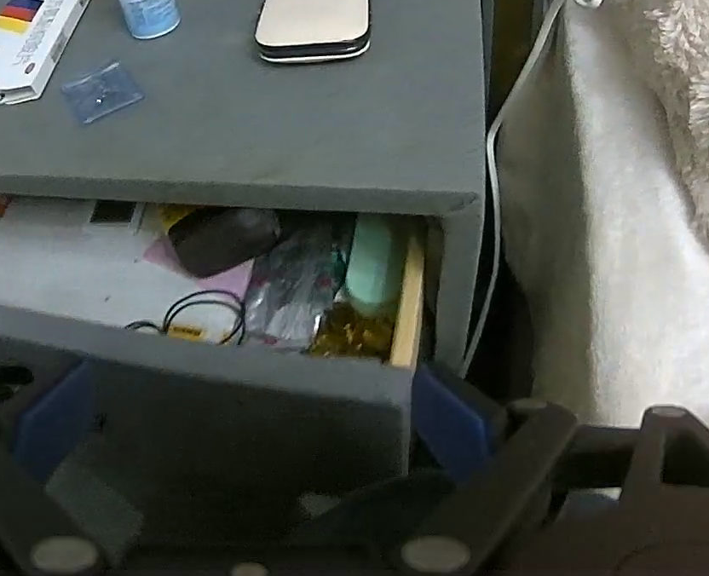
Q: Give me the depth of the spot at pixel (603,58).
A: 321 mm
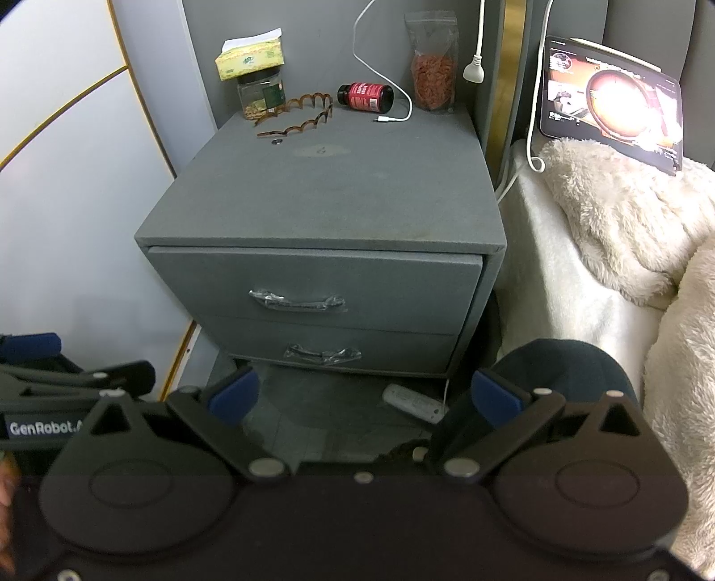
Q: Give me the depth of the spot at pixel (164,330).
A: 607 mm
